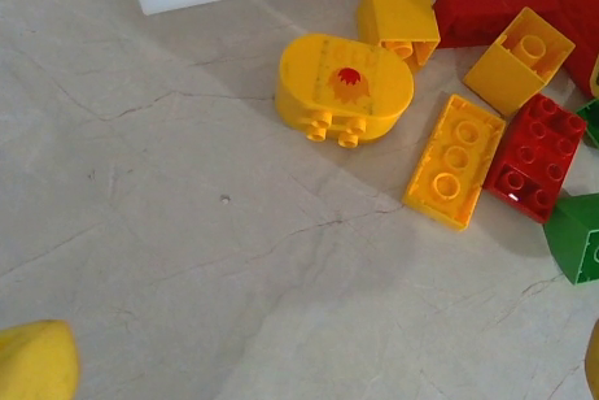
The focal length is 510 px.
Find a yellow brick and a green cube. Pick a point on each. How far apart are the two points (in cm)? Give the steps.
Yellow brick: at (451, 172), depth ≈ 24.8 cm
Green cube: at (591, 234), depth ≈ 23.0 cm
Gap across the image ≈ 6.6 cm
Depth gap = 24.8 - 23.0 = 1.8 cm
Straight-line distance = √(gap across the image² + depth gap²) = √(6.6² + 1.8²) = 6.8 cm
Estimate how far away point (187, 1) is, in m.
0.24
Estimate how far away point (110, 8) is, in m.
0.26
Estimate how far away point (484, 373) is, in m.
0.23
